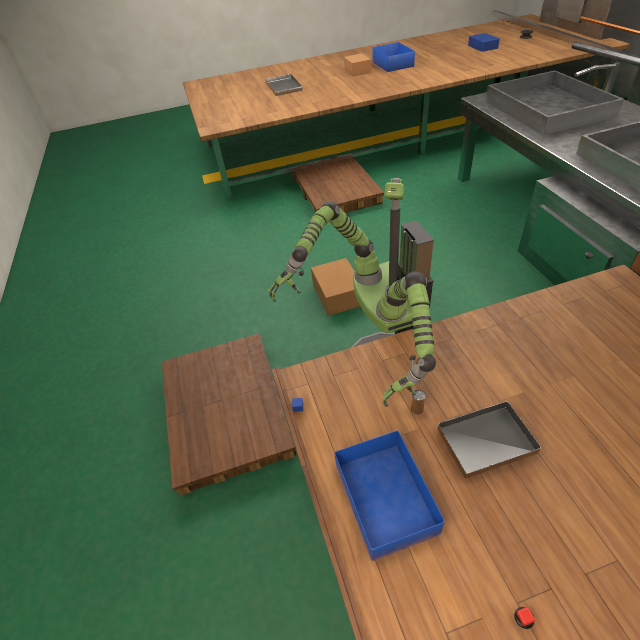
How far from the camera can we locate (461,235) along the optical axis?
15.262 feet

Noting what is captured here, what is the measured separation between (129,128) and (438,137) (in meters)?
5.062

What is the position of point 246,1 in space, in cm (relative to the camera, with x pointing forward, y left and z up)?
(738.0, 120.4, 521.6)

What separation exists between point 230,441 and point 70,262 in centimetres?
322.2

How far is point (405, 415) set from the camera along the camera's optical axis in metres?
2.175

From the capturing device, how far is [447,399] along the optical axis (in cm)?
221.8

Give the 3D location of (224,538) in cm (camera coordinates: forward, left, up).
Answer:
(273.2, 57.9, -132.4)

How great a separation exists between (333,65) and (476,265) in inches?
146.49

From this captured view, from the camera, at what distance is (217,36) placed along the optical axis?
757.8 cm

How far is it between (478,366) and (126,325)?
317.5 centimetres

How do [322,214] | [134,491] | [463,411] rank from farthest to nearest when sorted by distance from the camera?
[134,491], [322,214], [463,411]

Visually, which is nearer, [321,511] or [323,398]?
[321,511]

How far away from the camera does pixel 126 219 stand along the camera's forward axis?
5483 mm

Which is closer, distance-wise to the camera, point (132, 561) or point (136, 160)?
point (132, 561)

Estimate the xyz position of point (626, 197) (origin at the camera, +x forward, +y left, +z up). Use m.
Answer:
(3.289, -2.237, 0.894)

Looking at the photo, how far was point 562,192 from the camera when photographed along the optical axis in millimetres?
3697

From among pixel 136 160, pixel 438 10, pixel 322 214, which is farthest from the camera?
pixel 438 10

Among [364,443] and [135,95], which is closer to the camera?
[364,443]

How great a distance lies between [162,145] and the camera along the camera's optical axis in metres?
6.948

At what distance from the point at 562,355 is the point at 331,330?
75.65 inches

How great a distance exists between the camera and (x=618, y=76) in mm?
6353

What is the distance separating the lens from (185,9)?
7.204m

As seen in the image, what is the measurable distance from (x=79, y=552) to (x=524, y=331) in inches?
115.70
